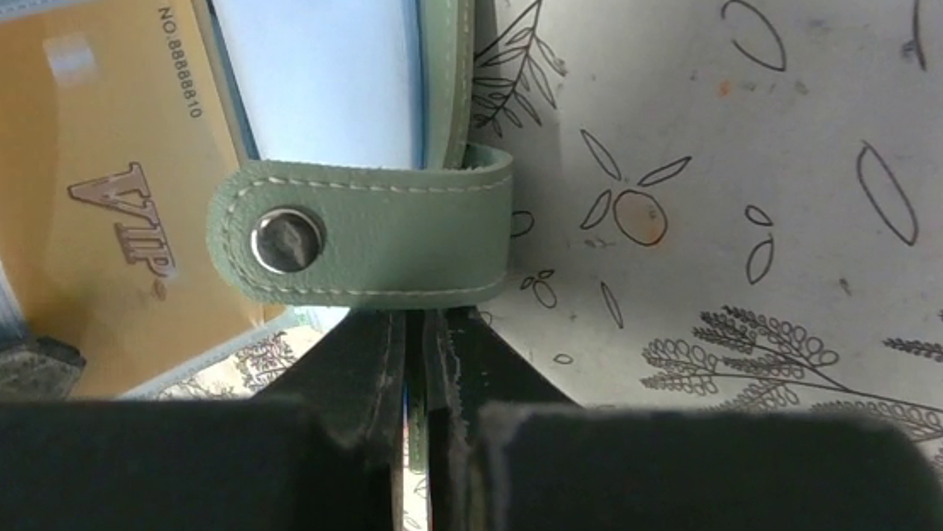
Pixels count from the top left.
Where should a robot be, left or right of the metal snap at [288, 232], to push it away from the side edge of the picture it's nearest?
Left
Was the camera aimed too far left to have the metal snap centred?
No
